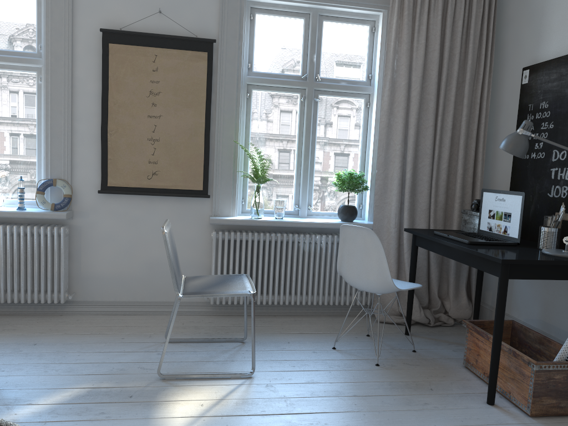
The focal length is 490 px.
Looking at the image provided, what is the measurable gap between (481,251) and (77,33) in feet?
9.75

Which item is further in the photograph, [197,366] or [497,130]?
[497,130]

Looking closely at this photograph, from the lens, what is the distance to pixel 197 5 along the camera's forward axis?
350cm

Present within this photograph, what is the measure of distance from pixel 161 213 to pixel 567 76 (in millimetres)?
2819

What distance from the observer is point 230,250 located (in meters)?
3.61

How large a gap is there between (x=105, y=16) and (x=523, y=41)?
293cm

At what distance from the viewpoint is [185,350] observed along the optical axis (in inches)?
118

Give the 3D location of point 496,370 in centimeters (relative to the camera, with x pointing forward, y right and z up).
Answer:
(247, 106, -74)

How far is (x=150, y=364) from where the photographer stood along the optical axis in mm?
2767

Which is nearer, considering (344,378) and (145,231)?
(344,378)

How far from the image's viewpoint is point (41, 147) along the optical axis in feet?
11.5

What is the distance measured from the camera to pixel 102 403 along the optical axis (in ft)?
7.53

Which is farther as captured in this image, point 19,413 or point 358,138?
point 358,138

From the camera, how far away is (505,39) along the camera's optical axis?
369cm

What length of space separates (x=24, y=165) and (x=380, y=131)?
2.60 metres

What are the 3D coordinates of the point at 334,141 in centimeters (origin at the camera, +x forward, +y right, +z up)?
(391, 40, 64)

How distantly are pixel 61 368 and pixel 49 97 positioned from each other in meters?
1.85

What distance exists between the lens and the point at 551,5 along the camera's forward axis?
3201mm

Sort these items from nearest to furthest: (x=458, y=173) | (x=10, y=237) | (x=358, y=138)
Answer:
(x=10, y=237) < (x=458, y=173) < (x=358, y=138)

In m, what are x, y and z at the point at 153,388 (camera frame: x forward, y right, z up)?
(2.48, -0.66, -0.84)

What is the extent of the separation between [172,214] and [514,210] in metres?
2.31

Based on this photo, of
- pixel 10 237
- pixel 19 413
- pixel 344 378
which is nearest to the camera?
pixel 19 413

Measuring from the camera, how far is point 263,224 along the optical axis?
3.57 metres
